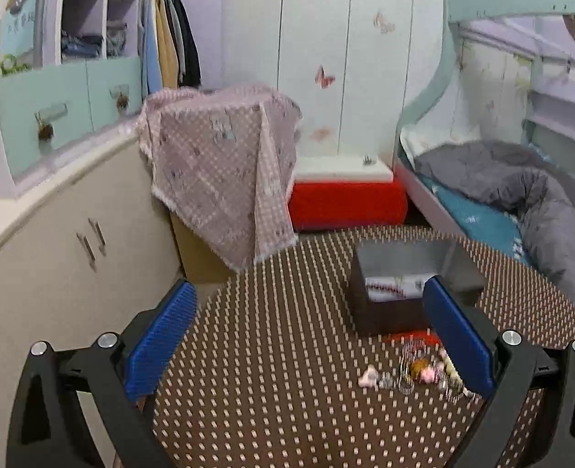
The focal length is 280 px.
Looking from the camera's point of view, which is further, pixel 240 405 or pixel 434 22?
pixel 434 22

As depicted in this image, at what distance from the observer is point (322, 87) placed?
58.93 inches

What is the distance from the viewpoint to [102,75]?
2.258ft

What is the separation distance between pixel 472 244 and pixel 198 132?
0.916 meters

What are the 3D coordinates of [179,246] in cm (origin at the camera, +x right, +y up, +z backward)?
(-49.6, -6.6, -123.7)

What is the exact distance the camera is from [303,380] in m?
0.252

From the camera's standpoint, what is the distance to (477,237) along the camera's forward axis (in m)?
0.897

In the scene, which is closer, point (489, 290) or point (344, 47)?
point (489, 290)

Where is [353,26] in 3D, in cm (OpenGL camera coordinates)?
(36.3, 117.7, -127.8)

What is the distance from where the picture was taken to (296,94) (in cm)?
152.0

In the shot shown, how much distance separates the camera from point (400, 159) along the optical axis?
5.312 ft

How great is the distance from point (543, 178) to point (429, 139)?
88.0 cm

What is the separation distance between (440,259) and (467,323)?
0.304 m

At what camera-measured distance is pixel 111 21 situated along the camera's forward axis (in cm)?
69.1

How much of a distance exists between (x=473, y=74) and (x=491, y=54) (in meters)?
0.234

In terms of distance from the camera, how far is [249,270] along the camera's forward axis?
390 millimetres

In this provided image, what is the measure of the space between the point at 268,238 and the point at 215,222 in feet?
0.765

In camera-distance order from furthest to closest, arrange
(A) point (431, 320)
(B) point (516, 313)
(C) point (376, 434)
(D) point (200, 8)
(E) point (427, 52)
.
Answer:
(E) point (427, 52) → (D) point (200, 8) → (B) point (516, 313) → (C) point (376, 434) → (A) point (431, 320)

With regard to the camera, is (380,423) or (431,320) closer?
(431,320)

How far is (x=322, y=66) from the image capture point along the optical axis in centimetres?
142.6

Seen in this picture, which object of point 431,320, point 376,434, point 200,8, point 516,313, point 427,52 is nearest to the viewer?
point 431,320

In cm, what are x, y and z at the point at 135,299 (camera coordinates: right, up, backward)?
(-54.1, -24.5, -88.7)

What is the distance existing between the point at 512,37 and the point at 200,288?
251.3 cm
